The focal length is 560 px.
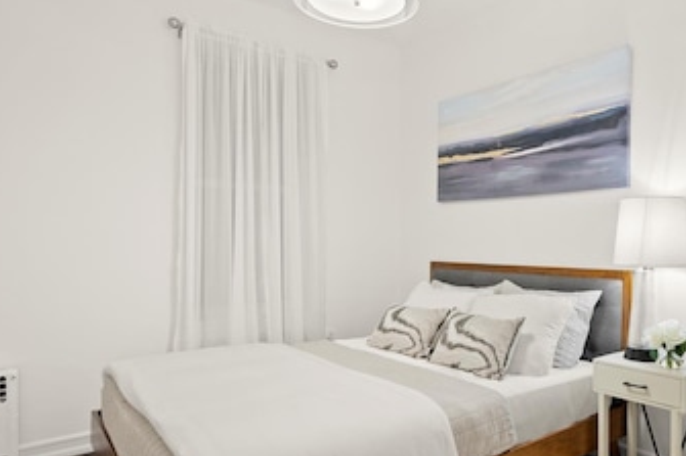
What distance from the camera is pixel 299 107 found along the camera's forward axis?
4100 mm

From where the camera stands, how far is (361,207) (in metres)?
4.38

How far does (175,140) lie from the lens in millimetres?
3712

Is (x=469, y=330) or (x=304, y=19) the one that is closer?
(x=469, y=330)

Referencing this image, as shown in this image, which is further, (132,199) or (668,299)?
(132,199)

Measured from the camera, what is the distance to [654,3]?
2.68 meters

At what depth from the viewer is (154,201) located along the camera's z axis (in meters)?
3.65

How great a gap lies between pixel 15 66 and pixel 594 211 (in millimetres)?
3245

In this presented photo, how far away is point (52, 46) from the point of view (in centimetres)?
340

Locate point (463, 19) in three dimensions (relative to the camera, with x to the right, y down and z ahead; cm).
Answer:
(88, -149, 392)

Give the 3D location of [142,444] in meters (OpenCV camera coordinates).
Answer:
(-0.66, 0.74, 2.04)

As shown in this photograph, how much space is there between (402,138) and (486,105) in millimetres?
1012

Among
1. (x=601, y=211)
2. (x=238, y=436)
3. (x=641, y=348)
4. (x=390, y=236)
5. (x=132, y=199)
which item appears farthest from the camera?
(x=390, y=236)

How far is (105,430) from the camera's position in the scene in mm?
2626

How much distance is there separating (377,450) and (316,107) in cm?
286

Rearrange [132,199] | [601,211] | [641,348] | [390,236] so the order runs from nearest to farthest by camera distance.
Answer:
[641,348] → [601,211] → [132,199] → [390,236]

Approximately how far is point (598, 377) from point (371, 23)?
188 cm

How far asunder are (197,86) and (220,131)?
0.30 meters

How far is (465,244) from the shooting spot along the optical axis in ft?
12.7

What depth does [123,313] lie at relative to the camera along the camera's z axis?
3547 millimetres

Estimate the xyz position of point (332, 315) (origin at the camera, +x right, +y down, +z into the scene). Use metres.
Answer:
(-0.04, 0.66, 4.24)

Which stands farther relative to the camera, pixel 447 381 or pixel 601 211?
pixel 601 211

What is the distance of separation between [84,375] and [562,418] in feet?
8.64
